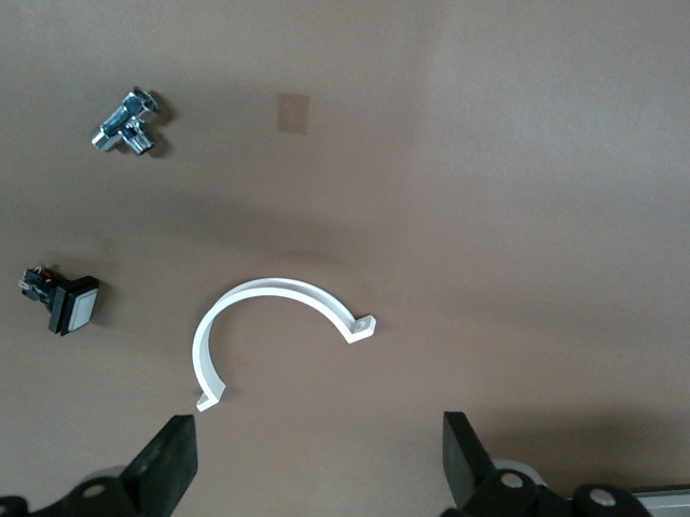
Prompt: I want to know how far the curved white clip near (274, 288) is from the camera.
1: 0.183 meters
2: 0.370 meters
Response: 2

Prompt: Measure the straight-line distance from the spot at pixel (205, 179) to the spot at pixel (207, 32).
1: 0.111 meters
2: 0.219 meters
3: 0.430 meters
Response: 1

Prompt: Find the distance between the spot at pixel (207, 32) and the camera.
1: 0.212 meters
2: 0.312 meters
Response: 2

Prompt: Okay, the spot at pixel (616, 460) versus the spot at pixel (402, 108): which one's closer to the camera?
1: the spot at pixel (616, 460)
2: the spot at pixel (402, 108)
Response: 2

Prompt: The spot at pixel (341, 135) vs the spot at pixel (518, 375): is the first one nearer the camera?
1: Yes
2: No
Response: 1

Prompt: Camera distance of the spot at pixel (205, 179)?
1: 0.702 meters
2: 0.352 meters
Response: 2

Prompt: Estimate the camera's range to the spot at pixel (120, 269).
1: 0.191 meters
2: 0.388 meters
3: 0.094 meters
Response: 2

